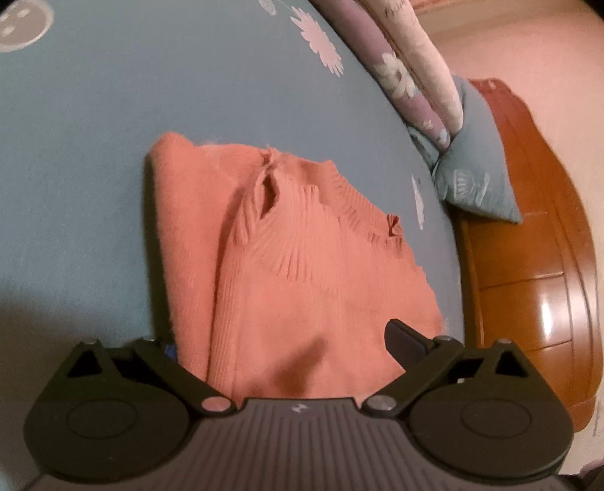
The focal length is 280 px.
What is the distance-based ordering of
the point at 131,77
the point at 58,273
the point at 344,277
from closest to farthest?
the point at 58,273, the point at 131,77, the point at 344,277

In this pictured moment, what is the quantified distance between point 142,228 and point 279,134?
0.146 metres

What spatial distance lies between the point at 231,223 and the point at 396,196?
375 millimetres

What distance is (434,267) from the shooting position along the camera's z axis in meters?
0.582

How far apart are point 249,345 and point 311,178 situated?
0.503 ft

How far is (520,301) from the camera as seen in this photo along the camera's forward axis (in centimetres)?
76.5

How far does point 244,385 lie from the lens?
11.2cm

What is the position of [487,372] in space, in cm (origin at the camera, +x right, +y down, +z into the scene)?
(5.3, 3.3, 6.1)

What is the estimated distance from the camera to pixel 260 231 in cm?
14.3

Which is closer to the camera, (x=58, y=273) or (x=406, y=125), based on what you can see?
(x=58, y=273)

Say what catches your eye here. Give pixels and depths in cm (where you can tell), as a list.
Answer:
- wooden headboard [528,272]: 77.7 cm
- salmon-orange knitted sweater [302,272]
- blue flowered bed sheet [94,151]: 10.0 cm
- blue pillow [479,170]: 78.7 cm

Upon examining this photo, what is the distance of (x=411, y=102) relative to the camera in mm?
662

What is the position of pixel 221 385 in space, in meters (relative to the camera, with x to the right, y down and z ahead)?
(-0.031, 0.052, 0.101)

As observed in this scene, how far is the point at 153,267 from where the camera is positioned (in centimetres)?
11.8

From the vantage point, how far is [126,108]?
11.5cm

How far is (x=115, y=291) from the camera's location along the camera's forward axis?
102 mm

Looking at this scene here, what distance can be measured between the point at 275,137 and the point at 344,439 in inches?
8.41

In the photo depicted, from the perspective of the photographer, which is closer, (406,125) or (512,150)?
(406,125)
